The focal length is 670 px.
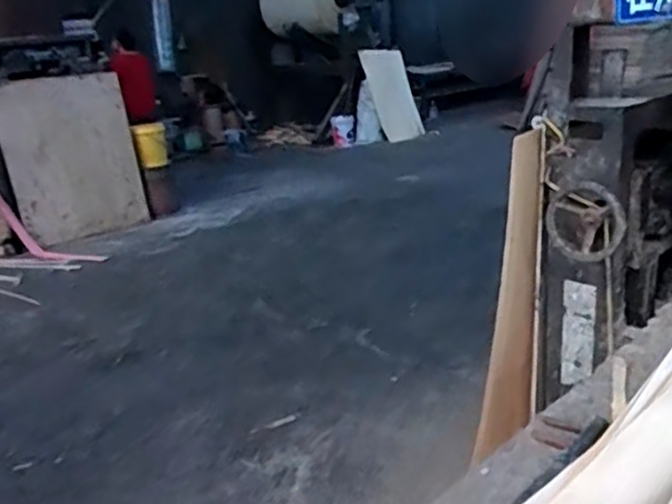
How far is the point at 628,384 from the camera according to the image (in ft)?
3.64

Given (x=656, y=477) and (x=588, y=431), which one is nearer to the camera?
(x=656, y=477)

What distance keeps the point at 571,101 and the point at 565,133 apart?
6.1 cm

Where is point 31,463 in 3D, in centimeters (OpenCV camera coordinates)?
(-115.5, 80.8, 259.0)

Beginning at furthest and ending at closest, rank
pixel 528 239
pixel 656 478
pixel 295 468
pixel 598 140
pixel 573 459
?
1. pixel 295 468
2. pixel 528 239
3. pixel 598 140
4. pixel 573 459
5. pixel 656 478

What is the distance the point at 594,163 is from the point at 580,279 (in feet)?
0.80

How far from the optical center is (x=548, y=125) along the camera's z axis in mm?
1312

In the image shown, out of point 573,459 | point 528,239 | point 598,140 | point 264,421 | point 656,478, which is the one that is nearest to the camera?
point 656,478

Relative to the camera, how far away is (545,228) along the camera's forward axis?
4.519ft

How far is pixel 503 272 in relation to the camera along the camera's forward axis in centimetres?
146.1

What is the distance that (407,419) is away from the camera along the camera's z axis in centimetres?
243.9

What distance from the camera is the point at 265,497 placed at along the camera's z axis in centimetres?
214.9

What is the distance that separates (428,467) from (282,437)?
0.58 metres

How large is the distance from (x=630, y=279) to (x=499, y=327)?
0.30 m

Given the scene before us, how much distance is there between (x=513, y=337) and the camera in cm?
153.2

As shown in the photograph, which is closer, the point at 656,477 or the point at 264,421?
the point at 656,477

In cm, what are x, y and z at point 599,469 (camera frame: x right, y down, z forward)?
(31.3, 25.9, 77.4)

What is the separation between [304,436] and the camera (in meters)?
2.41

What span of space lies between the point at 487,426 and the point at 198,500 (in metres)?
1.07

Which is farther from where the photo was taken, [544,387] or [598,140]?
[544,387]

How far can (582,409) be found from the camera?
106.2 cm

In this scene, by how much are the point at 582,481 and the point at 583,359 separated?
0.73 meters

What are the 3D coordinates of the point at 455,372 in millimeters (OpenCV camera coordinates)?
(478, 480, 2641)
